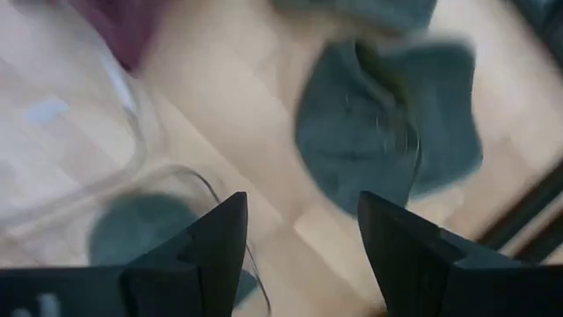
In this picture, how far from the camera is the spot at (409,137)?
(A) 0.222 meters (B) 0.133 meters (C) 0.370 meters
(C) 0.370 meters
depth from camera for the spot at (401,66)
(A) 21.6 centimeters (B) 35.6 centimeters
(B) 35.6 centimeters
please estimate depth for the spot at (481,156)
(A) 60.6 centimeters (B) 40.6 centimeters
(B) 40.6 centimeters
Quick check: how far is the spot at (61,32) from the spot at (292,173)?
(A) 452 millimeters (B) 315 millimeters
(B) 315 millimeters
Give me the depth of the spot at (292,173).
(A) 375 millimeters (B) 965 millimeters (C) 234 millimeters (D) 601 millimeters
(A) 375 millimeters
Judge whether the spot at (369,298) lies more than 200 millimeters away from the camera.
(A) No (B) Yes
(B) Yes
